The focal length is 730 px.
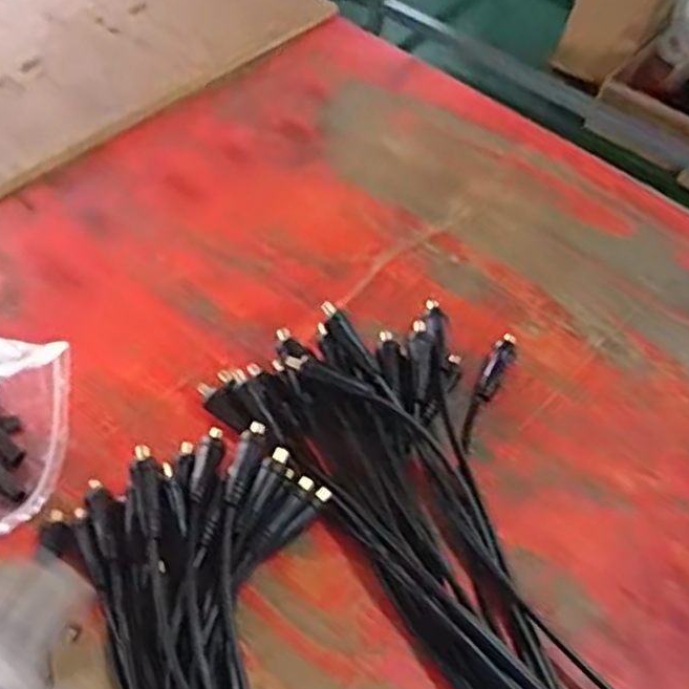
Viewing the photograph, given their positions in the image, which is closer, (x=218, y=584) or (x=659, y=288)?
(x=218, y=584)

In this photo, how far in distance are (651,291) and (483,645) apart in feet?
1.832

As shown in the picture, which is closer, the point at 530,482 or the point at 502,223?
the point at 530,482

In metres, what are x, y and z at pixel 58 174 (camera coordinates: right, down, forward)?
(-0.400, -0.226, 1.042)

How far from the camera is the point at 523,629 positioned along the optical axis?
68.9 centimetres

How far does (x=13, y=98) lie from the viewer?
1139mm

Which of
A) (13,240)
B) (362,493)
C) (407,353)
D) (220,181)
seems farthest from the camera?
(220,181)

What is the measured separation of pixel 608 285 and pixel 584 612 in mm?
475

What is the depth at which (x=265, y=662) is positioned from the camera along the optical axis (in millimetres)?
628

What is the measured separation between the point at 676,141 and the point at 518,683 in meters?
2.240

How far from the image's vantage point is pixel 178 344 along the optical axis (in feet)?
2.867

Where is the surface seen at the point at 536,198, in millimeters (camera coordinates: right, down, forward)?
(255, -186, 1120)

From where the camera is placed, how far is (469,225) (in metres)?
1.086

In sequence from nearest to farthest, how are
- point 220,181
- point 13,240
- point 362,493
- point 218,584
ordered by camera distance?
1. point 218,584
2. point 362,493
3. point 13,240
4. point 220,181

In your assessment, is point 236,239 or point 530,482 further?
point 236,239

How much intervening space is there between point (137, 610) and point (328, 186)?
2.192 ft

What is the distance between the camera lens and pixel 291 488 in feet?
2.276

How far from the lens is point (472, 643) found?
660 mm

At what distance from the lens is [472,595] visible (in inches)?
27.76

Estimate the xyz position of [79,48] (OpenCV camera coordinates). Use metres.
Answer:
(-0.423, -0.448, 1.226)

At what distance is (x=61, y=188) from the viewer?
1.026 m

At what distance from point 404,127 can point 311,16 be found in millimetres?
307

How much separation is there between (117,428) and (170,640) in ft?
0.845
